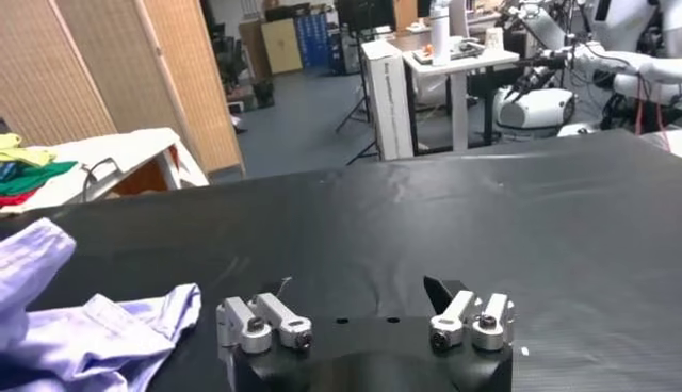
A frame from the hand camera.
How do pixel x=91, y=34 and pixel x=298, y=287 compare, which is closer to the camera?
Options: pixel x=91, y=34 | pixel x=298, y=287
Answer:
pixel x=298, y=287
distance from camera to pixel x=357, y=18?
Options: 202 cm | 107 cm
Answer:
202 cm
Between pixel x=531, y=221 and pixel x=91, y=34, how far is it?
Options: 133 cm | 898 cm | 475 cm | 251 cm
Answer:
251 cm
What's the spatial distance between pixel x=358, y=281 and pixel x=357, y=18?
Options: 200 cm | 115 cm
Answer:
200 cm
Can you tell how far pixel x=626, y=207 is from the camera?
Options: 61 cm | 41 cm | 27 cm
Answer:
41 cm
